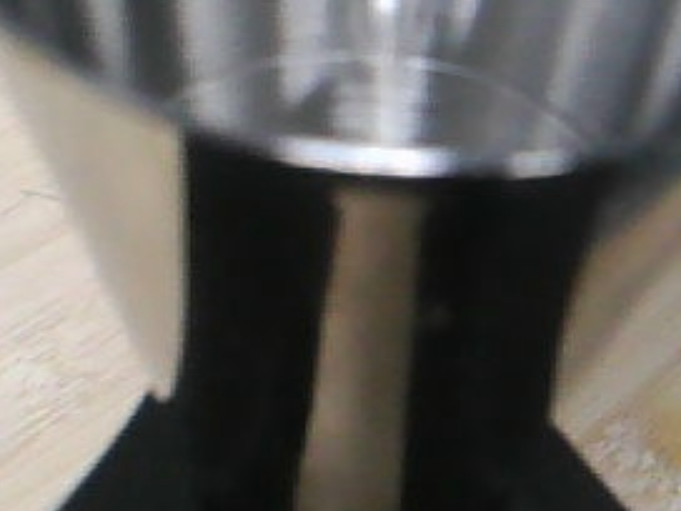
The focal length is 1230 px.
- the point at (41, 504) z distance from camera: 8 in
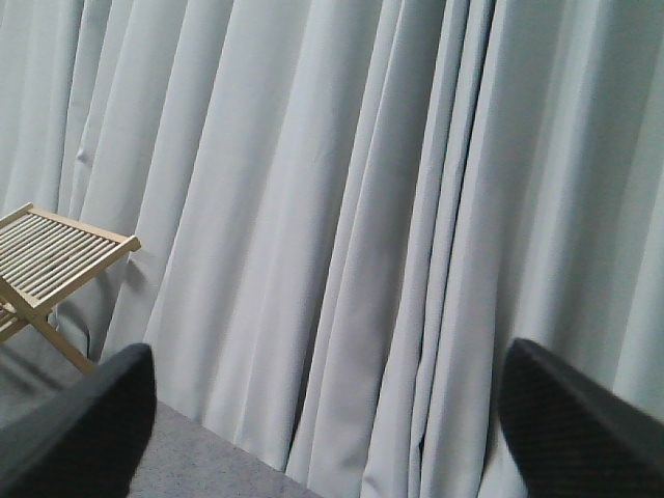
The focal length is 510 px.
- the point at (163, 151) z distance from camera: 37 in
